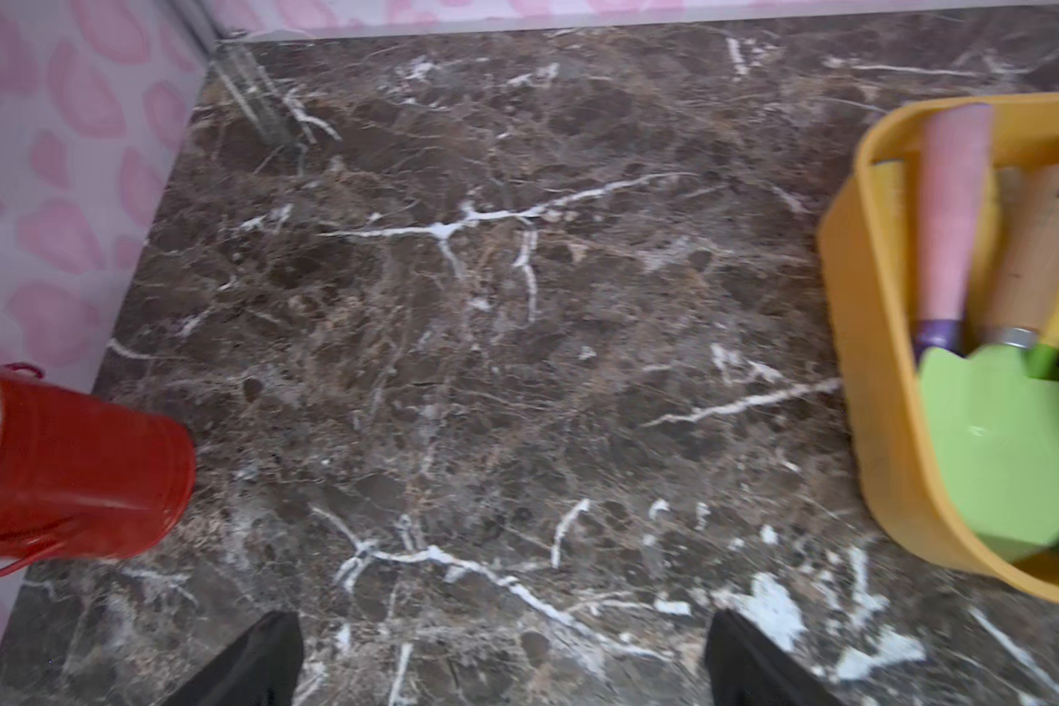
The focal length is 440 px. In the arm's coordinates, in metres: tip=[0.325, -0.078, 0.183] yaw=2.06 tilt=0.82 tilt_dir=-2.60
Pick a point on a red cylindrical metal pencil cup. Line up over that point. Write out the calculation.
Red cylindrical metal pencil cup: pixel (76, 472)
Where the gripper would land: (518, 586)
Offset right in the image ≈ -0.229 m
Offset up in the image ≈ 0.055 m
Image right, in the arm's axes = (cos(yaw), sin(yaw)) = (cos(2.06), sin(2.06)) = (-0.470, 0.883)
Image up, in the arm's axes = (-sin(yaw), cos(yaw)) = (-0.883, -0.470)
Move = offset right · image right + offset up · image up = -0.229 · (-0.470, 0.883) + 0.055 · (-0.883, -0.470) = (0.059, -0.228) m
Goal = tip + move = (0.325, -0.078) + (0.059, -0.228) = (0.384, -0.306) m
Length of the move = √(0.059² + (-0.228)²) = 0.236 m
Lined up to begin with (within 0.02 m)? 0.236 ≥ 0.02, so no
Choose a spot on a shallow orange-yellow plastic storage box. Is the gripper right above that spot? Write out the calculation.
Shallow orange-yellow plastic storage box: pixel (890, 418)
Where the gripper would land: (518, 586)
Offset right in the image ≈ 0.186 m
Offset up in the image ≈ 0.075 m
Image right, in the arm's axes = (cos(yaw), sin(yaw)) = (cos(2.06), sin(2.06)) = (-0.470, 0.883)
Image up, in the arm's axes = (-sin(yaw), cos(yaw)) = (-0.883, -0.470)
Move = offset right · image right + offset up · image up = 0.186 · (-0.470, 0.883) + 0.075 · (-0.883, -0.470) = (-0.154, 0.129) m
Goal = tip + move = (0.325, -0.078) + (-0.154, 0.129) = (0.171, 0.051) m
Length of the move = √((-0.154)² + 0.129²) = 0.201 m
Lined up (within 0.02 m)? 0.201 ≥ 0.02, so no
